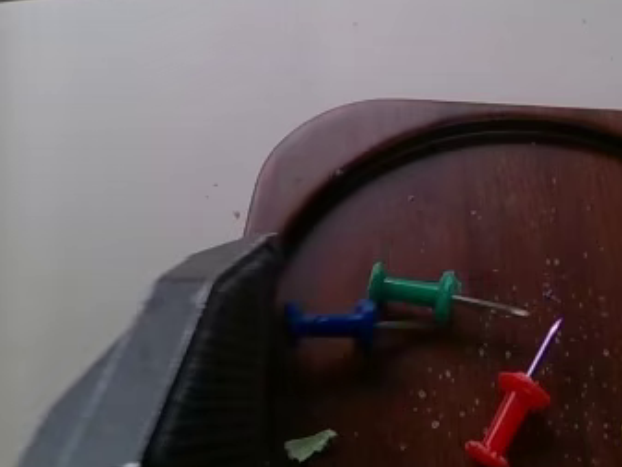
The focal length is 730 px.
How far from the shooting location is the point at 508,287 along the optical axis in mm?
138

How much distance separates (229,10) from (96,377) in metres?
0.131

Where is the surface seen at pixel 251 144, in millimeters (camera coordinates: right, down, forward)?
(-13, -20, 162)

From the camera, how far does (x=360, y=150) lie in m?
0.148

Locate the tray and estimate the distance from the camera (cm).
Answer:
[521,165], 15.0 cm

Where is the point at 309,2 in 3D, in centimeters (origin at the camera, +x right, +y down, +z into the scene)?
(0.0, -5.8, 18.2)

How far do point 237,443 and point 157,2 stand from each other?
136 mm

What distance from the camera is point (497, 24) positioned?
17.5cm

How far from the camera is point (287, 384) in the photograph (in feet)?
0.427

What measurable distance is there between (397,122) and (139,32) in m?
0.072

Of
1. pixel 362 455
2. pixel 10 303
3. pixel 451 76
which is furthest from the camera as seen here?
pixel 451 76

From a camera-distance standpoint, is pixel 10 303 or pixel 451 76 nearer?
pixel 10 303

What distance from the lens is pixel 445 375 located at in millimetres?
130

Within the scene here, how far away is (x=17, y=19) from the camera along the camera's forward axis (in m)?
0.185

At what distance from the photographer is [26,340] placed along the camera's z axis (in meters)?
0.143

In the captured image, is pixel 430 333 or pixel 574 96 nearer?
pixel 430 333

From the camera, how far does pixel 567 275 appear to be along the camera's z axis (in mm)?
139
